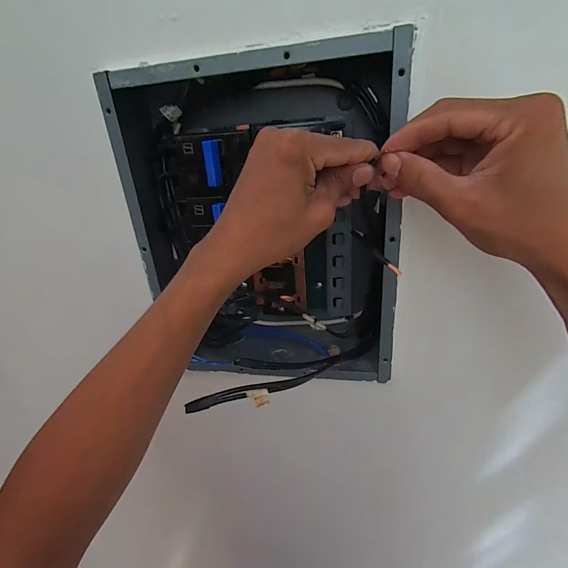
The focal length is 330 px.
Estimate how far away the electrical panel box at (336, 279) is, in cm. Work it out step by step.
Edge pixels: (260, 48), (260, 375)
Real size ≈ 33.7 cm
Size in the image = 375 - 48 = 327 px
Depth = focal length * real size / size in the image = 330 * 33.7 / 327 = 34.0 cm
